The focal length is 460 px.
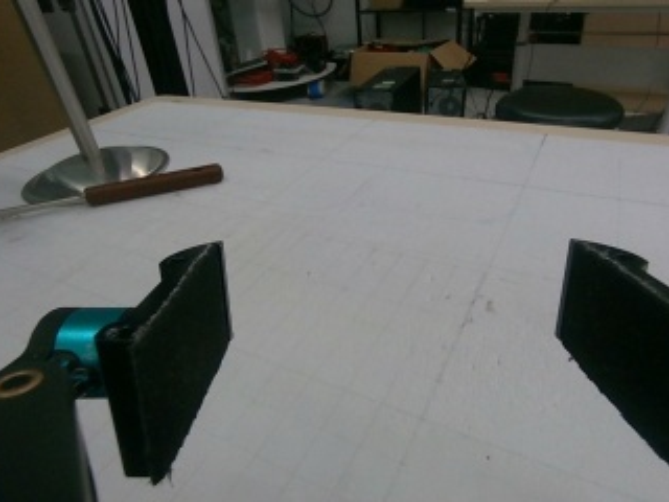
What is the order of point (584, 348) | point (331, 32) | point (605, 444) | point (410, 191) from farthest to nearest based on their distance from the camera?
point (331, 32)
point (410, 191)
point (605, 444)
point (584, 348)

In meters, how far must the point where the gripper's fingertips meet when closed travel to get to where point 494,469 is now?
0.123

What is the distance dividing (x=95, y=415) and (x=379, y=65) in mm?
2816

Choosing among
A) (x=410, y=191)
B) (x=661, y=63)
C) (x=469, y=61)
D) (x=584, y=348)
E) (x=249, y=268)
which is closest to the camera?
(x=584, y=348)

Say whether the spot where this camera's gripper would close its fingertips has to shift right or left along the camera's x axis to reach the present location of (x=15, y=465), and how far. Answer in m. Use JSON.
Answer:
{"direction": "left", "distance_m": 0.044}

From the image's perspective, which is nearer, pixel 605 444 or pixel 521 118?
pixel 605 444

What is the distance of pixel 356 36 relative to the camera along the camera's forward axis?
139.84 inches

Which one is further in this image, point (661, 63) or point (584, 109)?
point (661, 63)

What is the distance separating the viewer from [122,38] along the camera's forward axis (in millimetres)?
1471

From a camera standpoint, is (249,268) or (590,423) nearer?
(590,423)

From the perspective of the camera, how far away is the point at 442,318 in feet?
0.853

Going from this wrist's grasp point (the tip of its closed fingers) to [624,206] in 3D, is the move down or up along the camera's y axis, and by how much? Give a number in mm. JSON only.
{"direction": "up", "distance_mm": 41}

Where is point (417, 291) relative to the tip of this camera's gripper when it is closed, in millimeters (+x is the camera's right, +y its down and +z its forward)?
(40, 19, 170)

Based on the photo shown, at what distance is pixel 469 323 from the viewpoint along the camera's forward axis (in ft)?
0.839

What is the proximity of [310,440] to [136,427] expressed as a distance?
15.1 centimetres

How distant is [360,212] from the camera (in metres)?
0.372

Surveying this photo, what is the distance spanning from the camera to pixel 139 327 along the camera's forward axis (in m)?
0.067

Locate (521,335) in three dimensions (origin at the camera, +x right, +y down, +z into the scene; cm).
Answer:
(10.2, 4.6, 24.4)

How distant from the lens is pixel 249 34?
323.6cm

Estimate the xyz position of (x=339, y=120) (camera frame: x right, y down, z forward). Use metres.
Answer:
(0.007, -0.165, 0.572)

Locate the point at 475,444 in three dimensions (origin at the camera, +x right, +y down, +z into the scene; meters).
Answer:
(0.061, 0.084, 0.195)

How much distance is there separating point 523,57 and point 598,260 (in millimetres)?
2075

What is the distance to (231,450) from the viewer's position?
204mm

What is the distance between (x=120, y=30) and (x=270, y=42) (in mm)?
2024

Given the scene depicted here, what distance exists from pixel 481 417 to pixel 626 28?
2267mm

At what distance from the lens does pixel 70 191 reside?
0.461m

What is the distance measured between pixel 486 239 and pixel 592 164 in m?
0.168
